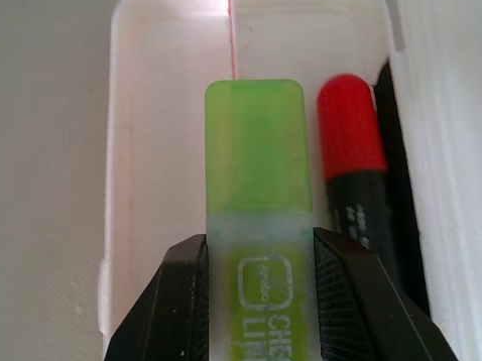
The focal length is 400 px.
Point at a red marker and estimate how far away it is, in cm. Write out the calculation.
Pixel: (351, 143)
Endpoints: (326, 184), (383, 178)
Size in pixels = √((383 - 326)² + (184 - 178)²) = 57 px
Real size ≈ 1.6 cm
Depth = focal length × real size / size in pixels = 400 × 1.6 / 57 = 11.2 cm
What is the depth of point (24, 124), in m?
0.12
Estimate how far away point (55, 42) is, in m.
0.13
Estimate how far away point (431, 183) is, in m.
0.11
